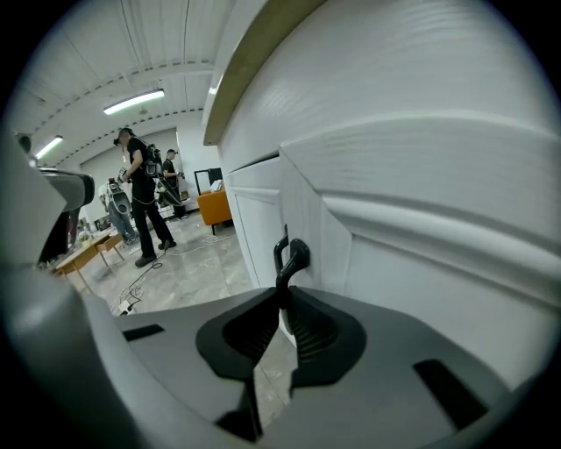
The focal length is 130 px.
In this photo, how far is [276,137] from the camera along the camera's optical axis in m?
0.104

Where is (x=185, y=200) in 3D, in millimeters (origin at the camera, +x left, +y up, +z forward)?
(2873, 683, 3402)

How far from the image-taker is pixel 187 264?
44.05 inches

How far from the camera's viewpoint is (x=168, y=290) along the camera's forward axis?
78.1 centimetres

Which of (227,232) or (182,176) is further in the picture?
(182,176)

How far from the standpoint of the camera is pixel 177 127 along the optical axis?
8.744 ft

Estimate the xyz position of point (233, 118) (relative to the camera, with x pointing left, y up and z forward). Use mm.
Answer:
(79, 171, 176)

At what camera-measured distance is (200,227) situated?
7.022ft

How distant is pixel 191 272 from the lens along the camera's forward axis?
1000mm

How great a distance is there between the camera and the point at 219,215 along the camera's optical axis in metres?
1.713

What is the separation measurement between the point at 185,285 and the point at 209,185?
2.969 meters

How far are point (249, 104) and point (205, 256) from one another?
4.677ft

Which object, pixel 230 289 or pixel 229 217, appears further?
pixel 229 217

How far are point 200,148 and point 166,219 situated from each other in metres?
2.319

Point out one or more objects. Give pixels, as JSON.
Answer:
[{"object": "door", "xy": [420, 281]}]

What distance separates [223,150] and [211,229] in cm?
199.4

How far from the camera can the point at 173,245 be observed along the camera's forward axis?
60.53 inches

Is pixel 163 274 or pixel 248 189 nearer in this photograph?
pixel 248 189
